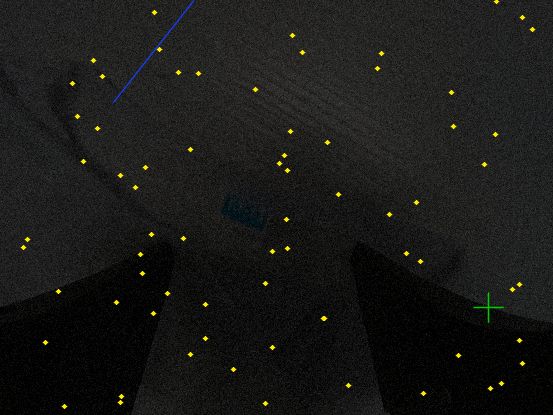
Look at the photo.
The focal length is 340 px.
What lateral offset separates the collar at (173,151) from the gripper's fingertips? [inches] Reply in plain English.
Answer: The left/right gap between the gripper fingers and the collar at (173,151) measures 1.6 inches to the left.
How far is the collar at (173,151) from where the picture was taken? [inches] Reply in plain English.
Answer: The camera sees the collar at (173,151) at a depth of 5.9 inches.
